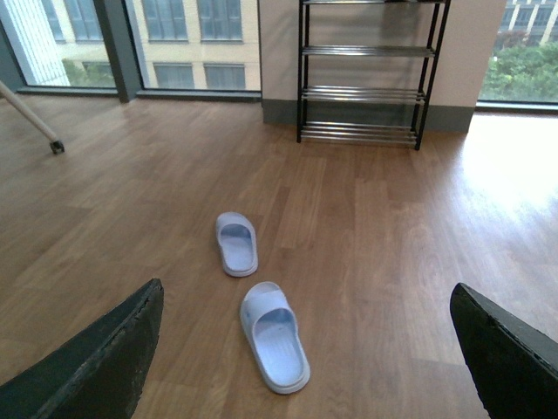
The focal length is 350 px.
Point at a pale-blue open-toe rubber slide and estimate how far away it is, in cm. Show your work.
Location: (268, 319)
Opposite edges: (251, 347), (297, 329)
Size in pixels = √((297 − 251)² + (347 − 329)²) = 49 px
True size ≈ 9.6 cm
Distance = focal length × true size ÷ size in pixels = 350 × 9.6 ÷ 49 = 68.6 cm
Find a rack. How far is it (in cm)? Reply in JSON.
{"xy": [407, 134], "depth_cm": 166.3}
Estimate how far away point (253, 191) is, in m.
1.20
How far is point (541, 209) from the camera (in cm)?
111.4
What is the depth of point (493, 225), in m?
1.03
